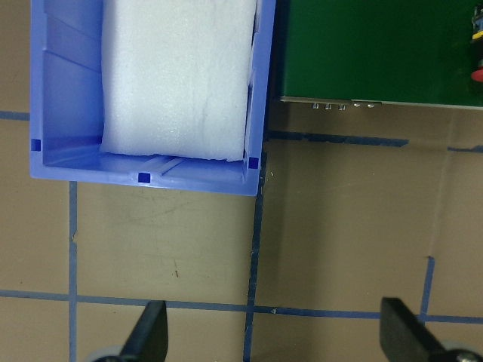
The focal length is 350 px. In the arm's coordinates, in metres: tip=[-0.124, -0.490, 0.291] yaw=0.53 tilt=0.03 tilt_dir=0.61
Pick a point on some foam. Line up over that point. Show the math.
Foam: at (176, 56)
Where the gripper would land: (248, 201)
Gap right in the image ≈ -0.080 m
Gap up in the image ≈ 0.174 m
Image right, in the arm's axes = (cos(yaw), sin(yaw)) = (cos(0.53), sin(0.53)) = (0.863, 0.506)
Image up, in the arm's axes = (-sin(yaw), cos(yaw)) = (-0.506, 0.863)
Move = gap right × image right + gap up × image up = -0.080 × (0.863, 0.506) + 0.174 × (-0.506, 0.863) = (-0.157, 0.110) m
Goal = tip + move = (-0.124, -0.490) + (-0.157, 0.110) = (-0.281, -0.380) m
Distance to move = √((-0.157)² + 0.110²) = 0.192 m
Lined up to begin with (within 0.02 m)? 0.192 ≥ 0.02, so no
